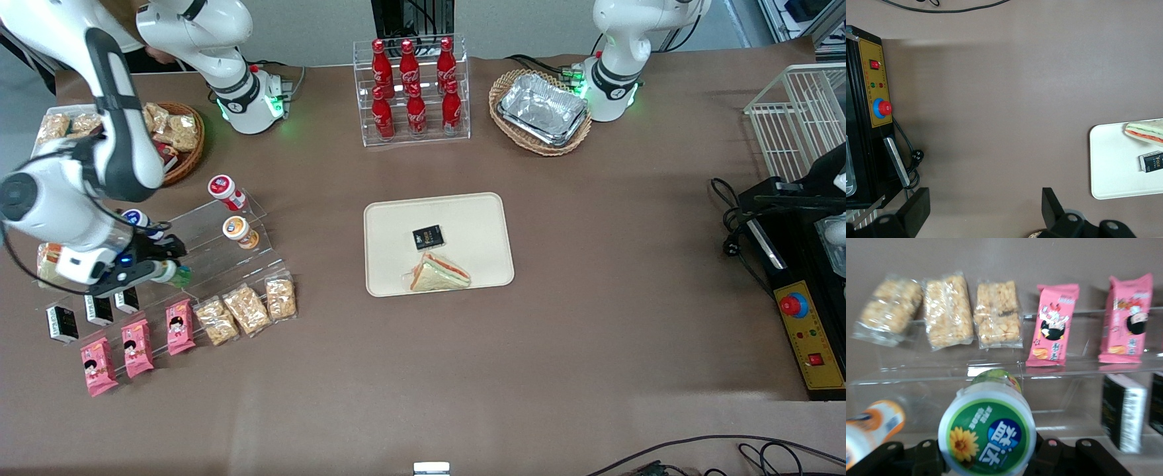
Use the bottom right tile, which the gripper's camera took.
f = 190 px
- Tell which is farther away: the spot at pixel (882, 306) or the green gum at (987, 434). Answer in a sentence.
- As for the spot at pixel (882, 306) and the green gum at (987, 434), the farther away is the spot at pixel (882, 306).
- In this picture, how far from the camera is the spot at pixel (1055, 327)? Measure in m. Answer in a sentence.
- Measured from the camera, the spot at pixel (1055, 327) is 0.261 meters away.
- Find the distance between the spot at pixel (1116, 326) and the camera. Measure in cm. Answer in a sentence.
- The spot at pixel (1116, 326) has a depth from the camera of 26.0 centimeters.
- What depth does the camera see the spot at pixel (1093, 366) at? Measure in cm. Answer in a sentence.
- From where the picture was taken, the spot at pixel (1093, 366) is about 33.7 centimeters away.
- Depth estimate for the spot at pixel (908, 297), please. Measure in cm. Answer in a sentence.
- Along the camera's viewing axis, the spot at pixel (908, 297) is 28.9 centimeters out.
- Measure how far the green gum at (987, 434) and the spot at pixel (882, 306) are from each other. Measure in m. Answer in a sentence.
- The actual distance between the green gum at (987, 434) and the spot at pixel (882, 306) is close to 0.275 meters.
